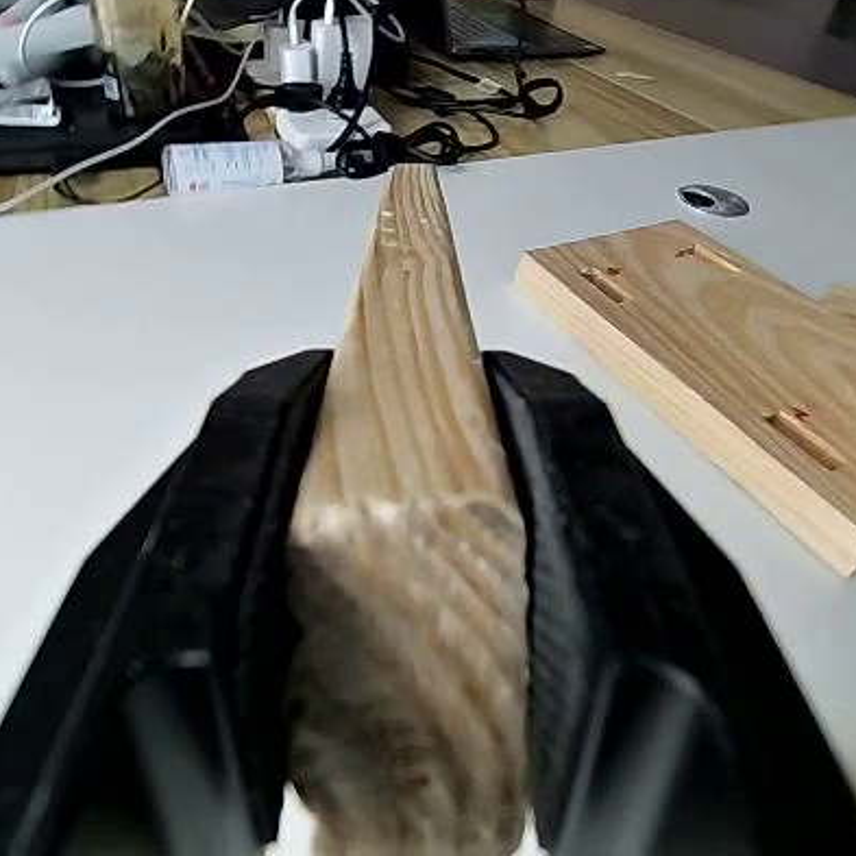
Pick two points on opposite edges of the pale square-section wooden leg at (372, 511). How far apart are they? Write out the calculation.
Actual span: about 2.3 cm
Edges: (292, 512), (519, 510)
Span in the image = sqrt((519 - 292)^2 + (512 - 510)^2) = 227 px
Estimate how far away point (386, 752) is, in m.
0.067
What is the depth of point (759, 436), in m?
0.307
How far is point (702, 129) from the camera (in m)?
0.739
